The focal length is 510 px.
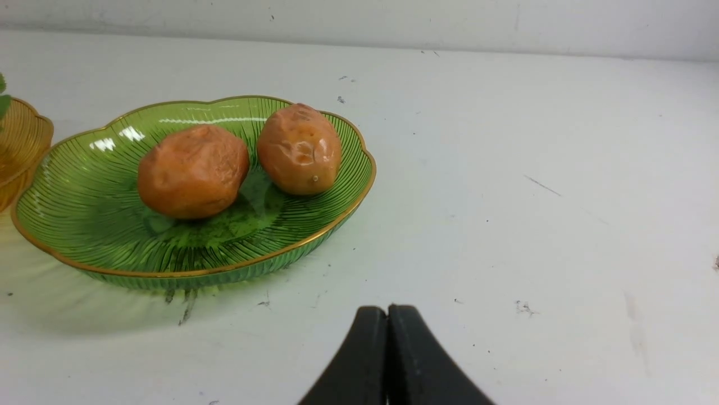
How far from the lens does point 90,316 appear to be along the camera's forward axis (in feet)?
1.005

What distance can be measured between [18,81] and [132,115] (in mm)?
272

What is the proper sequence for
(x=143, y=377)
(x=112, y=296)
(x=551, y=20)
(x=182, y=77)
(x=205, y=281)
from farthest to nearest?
1. (x=551, y=20)
2. (x=182, y=77)
3. (x=112, y=296)
4. (x=205, y=281)
5. (x=143, y=377)

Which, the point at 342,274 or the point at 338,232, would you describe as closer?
the point at 342,274

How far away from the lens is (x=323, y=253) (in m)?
0.358

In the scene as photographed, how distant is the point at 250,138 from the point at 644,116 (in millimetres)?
420

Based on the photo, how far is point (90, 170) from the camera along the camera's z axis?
0.399 metres

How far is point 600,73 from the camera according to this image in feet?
2.191

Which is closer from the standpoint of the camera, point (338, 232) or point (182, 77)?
point (338, 232)

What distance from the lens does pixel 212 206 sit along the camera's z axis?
35.4cm

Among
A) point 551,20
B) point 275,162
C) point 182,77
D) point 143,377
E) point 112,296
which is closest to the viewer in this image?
point 143,377

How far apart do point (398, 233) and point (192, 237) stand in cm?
14.9

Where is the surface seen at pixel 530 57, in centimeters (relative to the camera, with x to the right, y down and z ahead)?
(22.4, -21.6, 71.5)

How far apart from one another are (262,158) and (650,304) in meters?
0.280

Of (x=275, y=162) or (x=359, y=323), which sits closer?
(x=359, y=323)

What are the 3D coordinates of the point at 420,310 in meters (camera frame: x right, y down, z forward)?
(0.031, 0.061, 0.315)

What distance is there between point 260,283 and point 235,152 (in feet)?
0.330

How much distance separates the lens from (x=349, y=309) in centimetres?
31.6

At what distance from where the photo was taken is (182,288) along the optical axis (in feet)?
1.070

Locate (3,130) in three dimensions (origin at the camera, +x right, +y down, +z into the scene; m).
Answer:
(-0.323, -0.071, 0.450)

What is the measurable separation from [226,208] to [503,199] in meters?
0.222

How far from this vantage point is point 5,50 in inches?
27.13

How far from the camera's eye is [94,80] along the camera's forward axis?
0.609 metres
